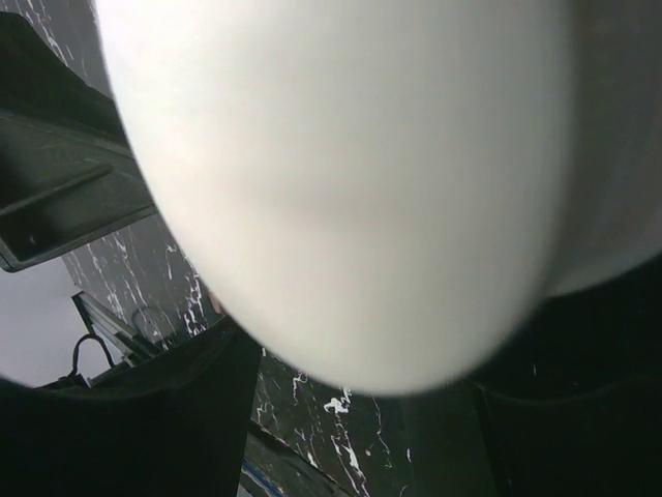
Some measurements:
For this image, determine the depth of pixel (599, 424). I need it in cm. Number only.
4.0
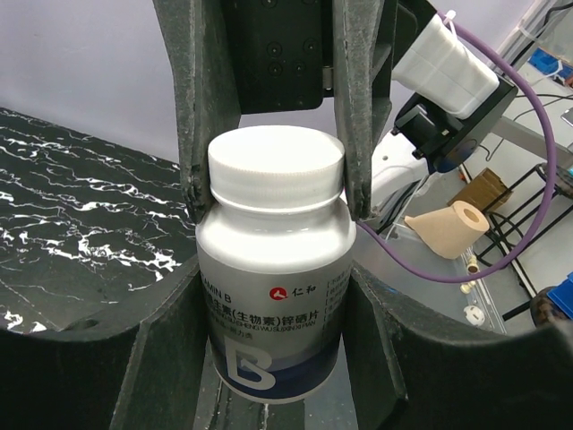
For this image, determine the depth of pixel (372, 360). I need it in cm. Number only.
9.2
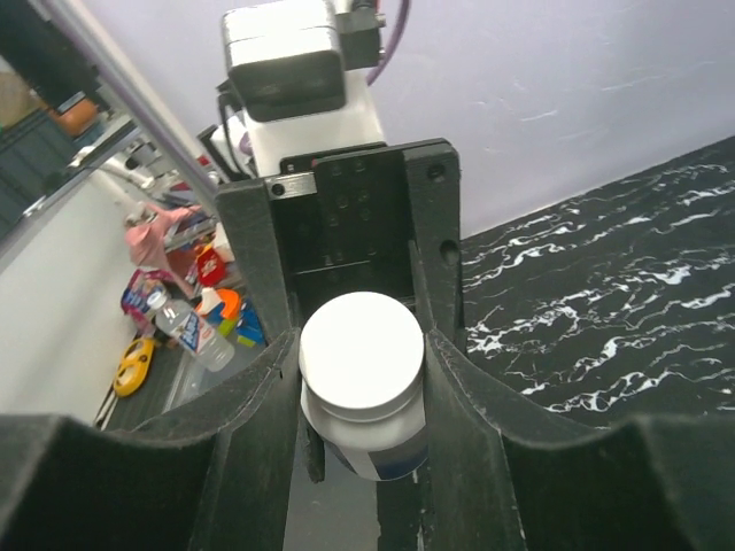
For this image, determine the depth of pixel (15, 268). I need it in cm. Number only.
214.9
